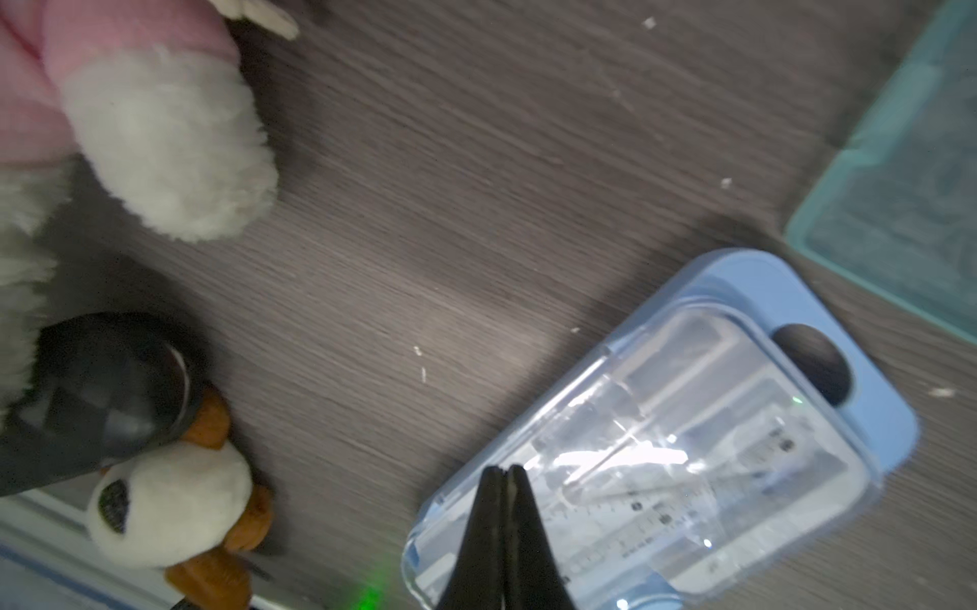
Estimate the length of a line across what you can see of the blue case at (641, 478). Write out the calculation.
Real span ~ 10.6 cm
Edges: (557, 381), (733, 583)
Span in pixels = sqrt((733 - 557)**2 + (583 - 381)**2) = 268 px
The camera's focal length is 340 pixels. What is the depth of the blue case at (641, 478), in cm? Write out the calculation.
Depth = focal length * real span / span in pixels = 340 * 10.6 / 268 = 13.4 cm
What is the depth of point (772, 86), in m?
0.104
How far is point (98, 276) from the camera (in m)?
0.153
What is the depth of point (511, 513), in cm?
7.4
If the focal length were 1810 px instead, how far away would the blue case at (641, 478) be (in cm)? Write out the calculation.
Depth = focal length * real span / span in pixels = 1810 * 10.6 / 268 = 71.6 cm
